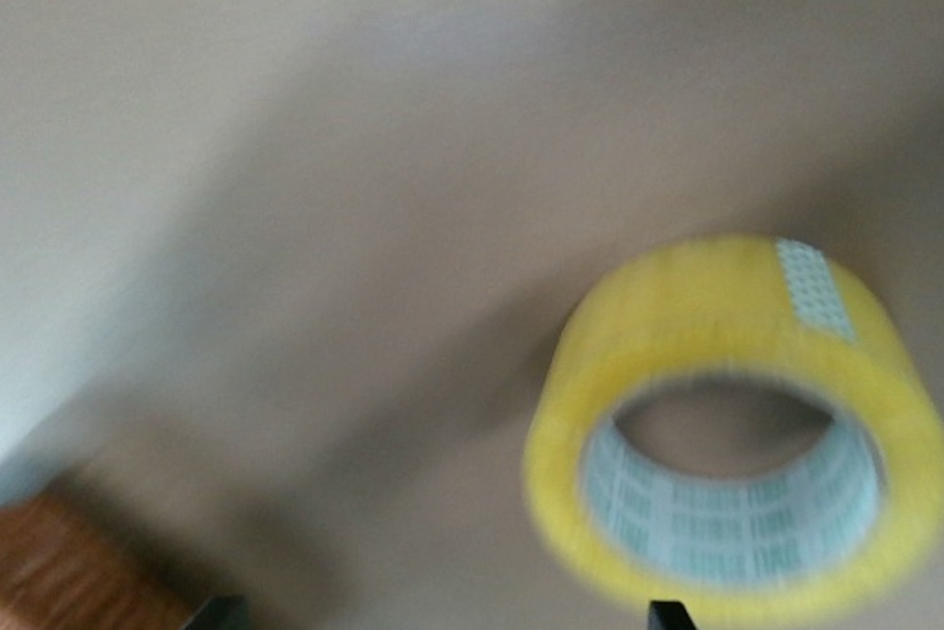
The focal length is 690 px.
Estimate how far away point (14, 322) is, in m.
0.305
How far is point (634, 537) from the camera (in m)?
0.215
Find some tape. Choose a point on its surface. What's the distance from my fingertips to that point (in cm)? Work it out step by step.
Where the fingertips would meet: at (455, 616), depth: about 16.4 cm
Tape: at (787, 546), depth: about 20.9 cm
Forward = object depth - fingertip depth = 20.9 - 16.4 = 4.5 cm
Right of the fingertips: about 9.9 cm
Down from the fingertips: about -0.5 cm
Straight-line distance = sqrt(forward^2 + right^2 + down^2) = sqrt(4.5^2 + 9.9^2 + (-0.5)^2) = 10.9 cm
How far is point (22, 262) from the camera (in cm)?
28.4
